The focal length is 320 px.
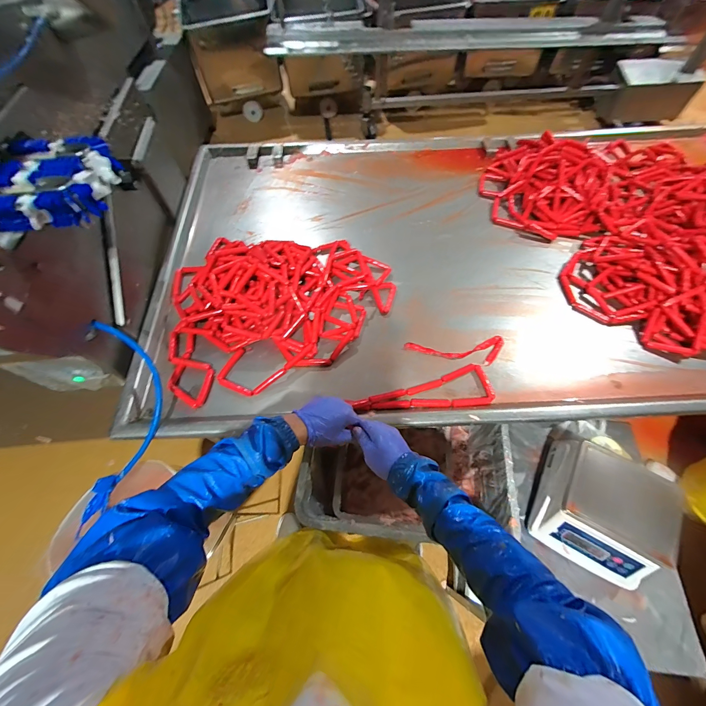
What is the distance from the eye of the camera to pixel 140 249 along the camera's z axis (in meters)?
0.94

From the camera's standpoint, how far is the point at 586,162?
1.07m

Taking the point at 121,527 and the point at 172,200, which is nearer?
the point at 121,527

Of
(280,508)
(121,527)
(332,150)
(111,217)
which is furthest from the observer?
(280,508)

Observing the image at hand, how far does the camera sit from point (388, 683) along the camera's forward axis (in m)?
0.24

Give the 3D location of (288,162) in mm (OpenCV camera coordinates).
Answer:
(-254, -753, 1255)

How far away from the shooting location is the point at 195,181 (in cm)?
116.8

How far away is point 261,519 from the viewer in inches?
54.85

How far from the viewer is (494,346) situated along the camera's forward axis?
0.84 meters

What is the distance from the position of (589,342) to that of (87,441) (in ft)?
6.21

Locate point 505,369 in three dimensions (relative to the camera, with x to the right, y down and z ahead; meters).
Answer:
(0.403, 0.043, 0.836)

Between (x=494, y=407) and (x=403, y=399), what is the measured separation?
0.22m

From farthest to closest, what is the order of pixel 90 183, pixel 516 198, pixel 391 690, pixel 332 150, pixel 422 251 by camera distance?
pixel 332 150, pixel 516 198, pixel 422 251, pixel 90 183, pixel 391 690

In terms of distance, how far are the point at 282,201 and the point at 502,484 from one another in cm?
114.0

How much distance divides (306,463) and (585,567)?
26.82 inches

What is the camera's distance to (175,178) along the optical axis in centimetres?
108.0

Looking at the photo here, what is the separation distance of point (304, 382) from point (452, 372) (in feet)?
1.25

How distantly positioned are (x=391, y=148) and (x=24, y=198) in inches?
48.37

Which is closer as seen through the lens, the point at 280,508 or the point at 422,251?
the point at 422,251

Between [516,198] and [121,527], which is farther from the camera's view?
[516,198]

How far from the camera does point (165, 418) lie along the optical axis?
0.74 meters

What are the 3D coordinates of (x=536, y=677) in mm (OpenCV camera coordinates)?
(158, 278, 272)

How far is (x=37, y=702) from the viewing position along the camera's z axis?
0.625 feet
